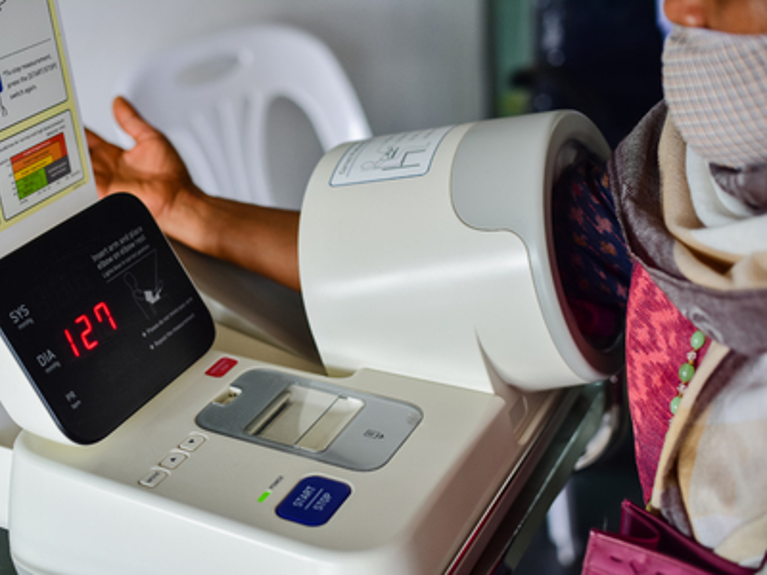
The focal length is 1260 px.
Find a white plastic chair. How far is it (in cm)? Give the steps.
Position in the image: (240, 104)
Edge pixels: (121, 92), (357, 100)
Size in the image = sqrt((357 - 121)**2 + (100 - 92)**2) = 236 px
Actual size ~ 34.0 cm
Depth = focal length * actual size / size in the image = 1260 * 34.0 / 236 = 181.5 cm
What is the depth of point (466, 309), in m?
1.14
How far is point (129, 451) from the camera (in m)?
1.13
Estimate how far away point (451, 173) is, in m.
1.15
